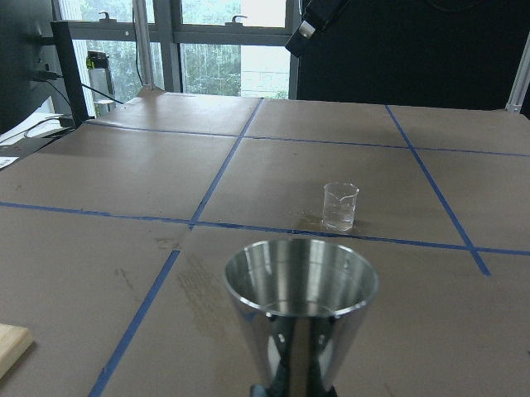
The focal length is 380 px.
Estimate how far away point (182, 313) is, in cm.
41.1
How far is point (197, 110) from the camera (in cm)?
111.8
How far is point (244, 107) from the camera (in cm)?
116.0
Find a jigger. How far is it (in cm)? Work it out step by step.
Location: (290, 327)
Opposite edges: (238, 318), (362, 318)
Size in pixels = 362 − 238 = 124 px
True size ≈ 6.5 cm
Distance = focal length × true size ÷ size in pixels = 380 × 6.5 ÷ 124 = 19.9 cm
